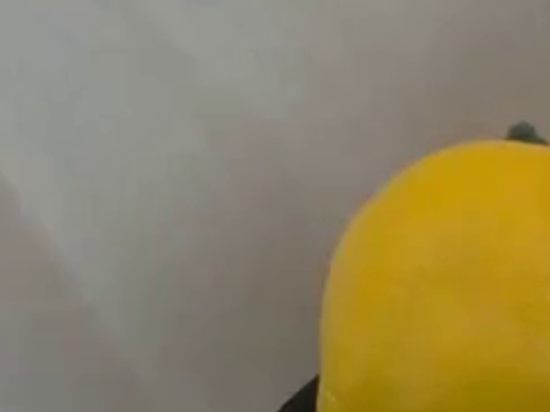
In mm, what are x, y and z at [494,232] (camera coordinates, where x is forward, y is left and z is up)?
(66, -20, -2)

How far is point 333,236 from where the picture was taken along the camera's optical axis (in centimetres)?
10.4

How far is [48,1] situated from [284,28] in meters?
0.035

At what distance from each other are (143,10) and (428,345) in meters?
0.068

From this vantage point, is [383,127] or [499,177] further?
[383,127]

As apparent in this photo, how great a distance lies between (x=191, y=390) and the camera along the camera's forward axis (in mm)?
112

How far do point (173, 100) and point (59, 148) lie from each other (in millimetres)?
19

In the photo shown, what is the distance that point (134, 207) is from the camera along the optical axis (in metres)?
0.113

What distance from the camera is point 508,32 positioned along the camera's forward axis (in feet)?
0.311

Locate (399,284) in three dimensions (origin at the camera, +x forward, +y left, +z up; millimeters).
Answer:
(68, -12, -7)

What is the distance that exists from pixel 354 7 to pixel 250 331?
0.048 meters

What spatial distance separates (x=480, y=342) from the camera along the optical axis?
0.063m

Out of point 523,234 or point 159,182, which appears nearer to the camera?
point 523,234

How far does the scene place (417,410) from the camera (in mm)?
65

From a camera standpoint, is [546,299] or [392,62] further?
[392,62]

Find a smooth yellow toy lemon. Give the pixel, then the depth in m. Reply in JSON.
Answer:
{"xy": [528, 410], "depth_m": 0.062}

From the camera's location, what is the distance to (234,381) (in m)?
0.109

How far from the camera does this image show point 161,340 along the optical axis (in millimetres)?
113
